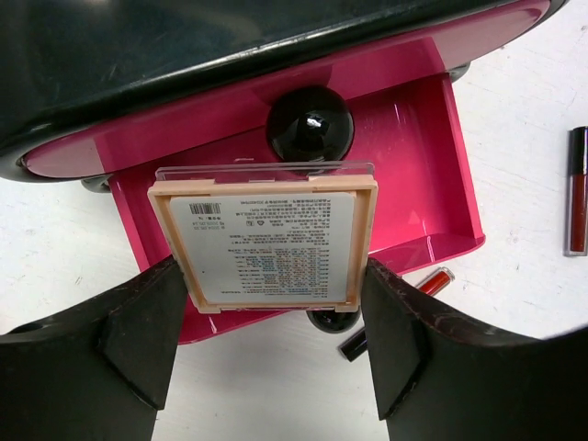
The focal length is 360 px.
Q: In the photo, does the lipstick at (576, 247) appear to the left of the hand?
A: no
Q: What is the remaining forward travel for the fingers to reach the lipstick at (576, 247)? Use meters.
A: 0.088
